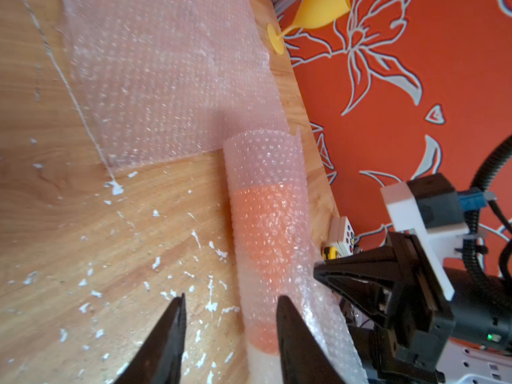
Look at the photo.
### Should the TCP slide left or right to align with the bubble wrap sheet seen at (x=277, y=254)?
Right

### Camera-to-bubble wrap sheet seen at (x=277, y=254) range? (in inches)
9.8 inches

